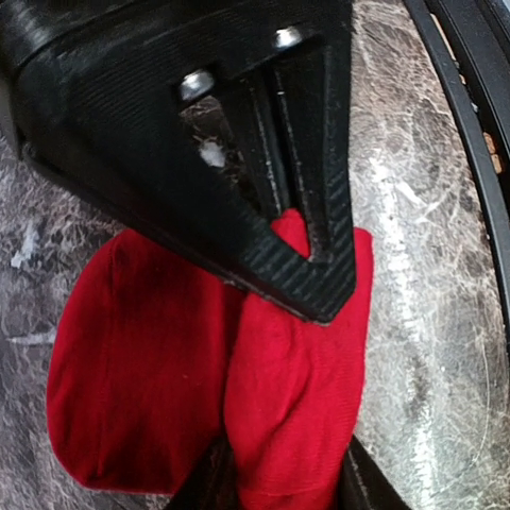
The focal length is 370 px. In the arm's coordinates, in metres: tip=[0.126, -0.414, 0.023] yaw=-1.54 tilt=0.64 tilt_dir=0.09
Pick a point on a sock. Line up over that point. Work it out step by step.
Sock: at (295, 371)
Spot straight below the gripper: (283, 446)
Offset right in the image ≈ 0.004 m
Offset up in the image ≈ 0.023 m
Image right, in the arm's axes = (cos(yaw), sin(yaw)) = (cos(-1.54), sin(-1.54)) = (0.031, -1.000)
Image up, in the arm's axes = (-sin(yaw), cos(yaw)) = (1.000, 0.031)
Move = offset right · image right + offset up · image up = 0.004 · (0.031, -1.000) + 0.023 · (1.000, 0.031) = (0.023, -0.003) m
Target = tip + move = (0.126, -0.414) + (0.023, -0.003) = (0.149, -0.417) m
Distance to move = √(0.023² + (-0.003)²) = 0.023 m
Lined up already (within 0.02 m)? 0.023 ≥ 0.02, so no
